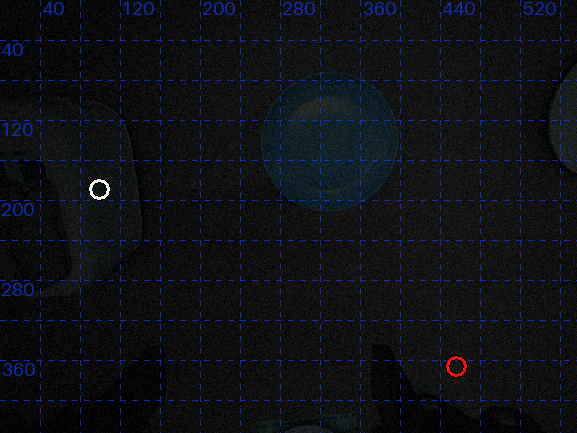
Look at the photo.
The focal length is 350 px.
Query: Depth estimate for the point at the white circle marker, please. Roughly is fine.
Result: 41 centimeters
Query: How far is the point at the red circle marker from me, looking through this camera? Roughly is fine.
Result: 65 centimeters
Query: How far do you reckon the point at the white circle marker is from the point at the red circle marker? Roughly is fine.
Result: 67 centimeters
